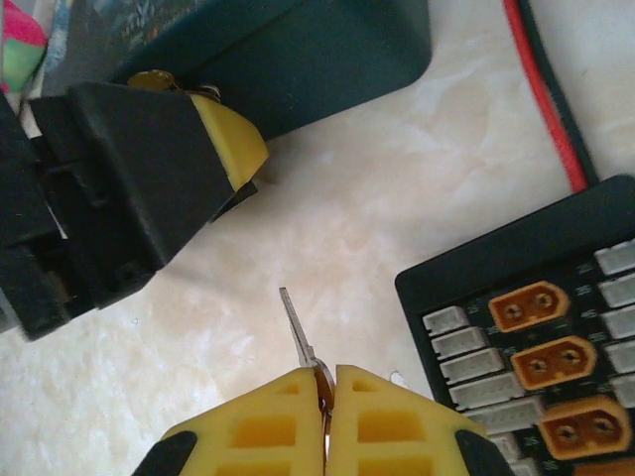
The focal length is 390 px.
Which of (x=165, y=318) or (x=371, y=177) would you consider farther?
(x=165, y=318)

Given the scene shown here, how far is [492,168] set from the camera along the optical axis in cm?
12.8

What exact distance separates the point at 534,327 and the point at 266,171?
0.137 m

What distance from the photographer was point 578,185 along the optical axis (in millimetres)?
108

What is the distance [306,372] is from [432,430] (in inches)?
1.23

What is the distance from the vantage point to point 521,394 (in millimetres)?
97

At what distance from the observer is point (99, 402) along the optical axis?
252mm

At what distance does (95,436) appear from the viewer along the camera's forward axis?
248 millimetres

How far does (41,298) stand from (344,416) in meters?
0.078

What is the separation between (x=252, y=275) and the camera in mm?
187

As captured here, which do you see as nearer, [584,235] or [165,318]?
[584,235]

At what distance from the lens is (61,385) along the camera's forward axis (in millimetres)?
290

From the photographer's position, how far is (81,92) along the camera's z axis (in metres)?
0.111

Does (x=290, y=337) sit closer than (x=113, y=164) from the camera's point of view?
No

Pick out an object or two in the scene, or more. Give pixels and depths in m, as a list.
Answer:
- black board (537,328): 0.098 m
- blue tin (327,59): 0.141 m

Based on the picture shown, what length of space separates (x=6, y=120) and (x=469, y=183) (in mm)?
136

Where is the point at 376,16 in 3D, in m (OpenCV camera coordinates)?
(0.019, -0.072, 0.124)

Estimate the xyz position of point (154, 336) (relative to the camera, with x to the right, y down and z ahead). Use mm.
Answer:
(-96, 55, 228)
